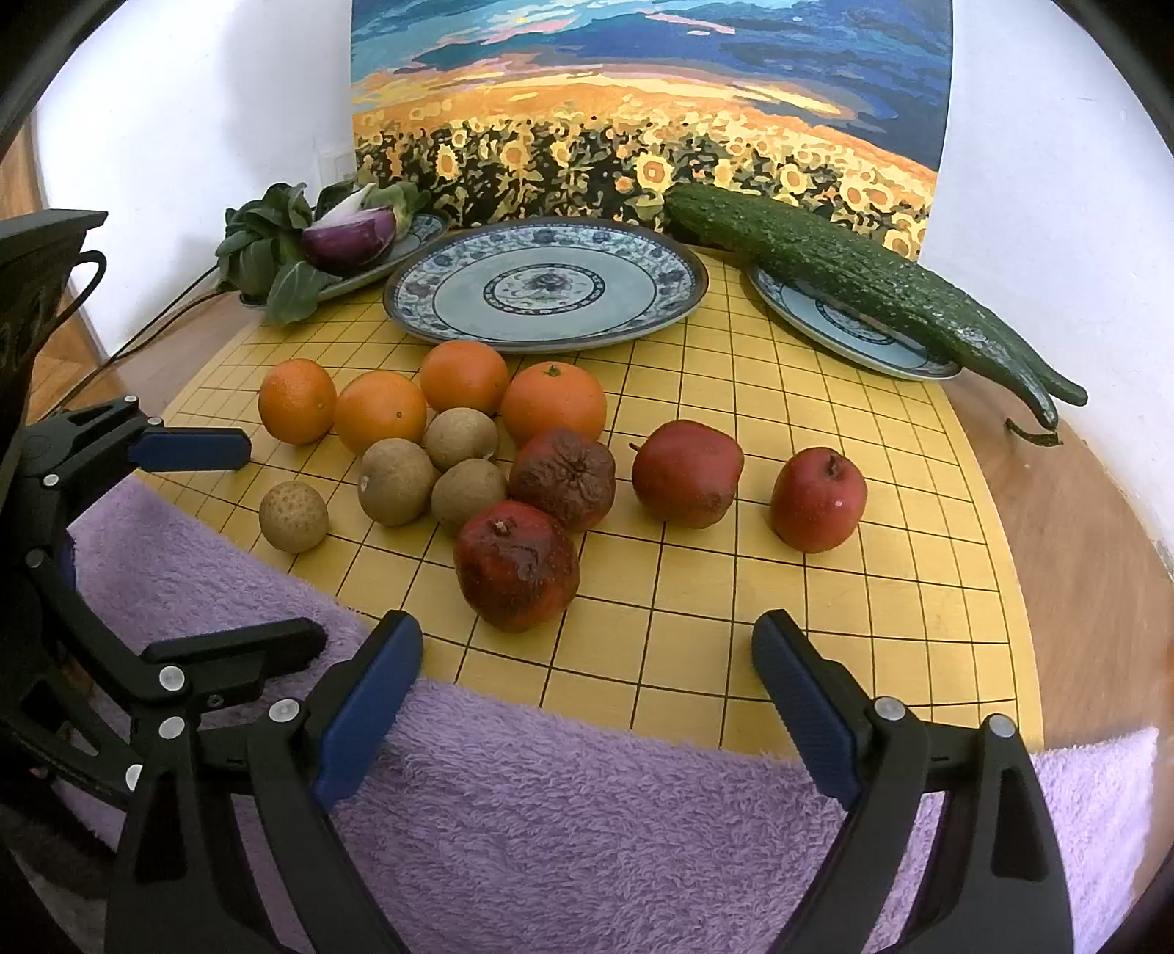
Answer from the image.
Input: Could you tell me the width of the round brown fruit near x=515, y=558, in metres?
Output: about 0.029 m
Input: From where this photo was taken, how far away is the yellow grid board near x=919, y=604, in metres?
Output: about 0.121 m
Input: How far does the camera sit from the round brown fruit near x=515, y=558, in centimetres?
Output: about 10.0 cm
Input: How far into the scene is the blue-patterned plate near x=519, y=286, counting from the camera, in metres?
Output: about 0.234 m
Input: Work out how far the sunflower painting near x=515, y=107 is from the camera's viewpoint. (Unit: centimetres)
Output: about 25.0 cm
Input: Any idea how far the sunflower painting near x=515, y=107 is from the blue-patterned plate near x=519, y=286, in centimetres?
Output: about 18.1 cm
